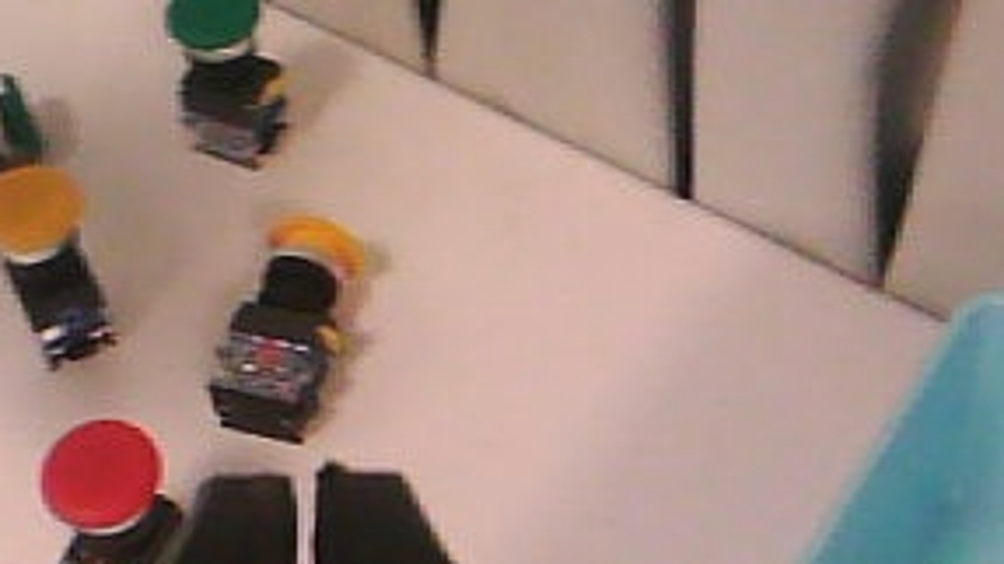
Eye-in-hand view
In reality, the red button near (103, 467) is 3.6 centimeters wide.
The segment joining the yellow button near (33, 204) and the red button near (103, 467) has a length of 11.1 centimeters.
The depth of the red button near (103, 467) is 53.0 centimeters.
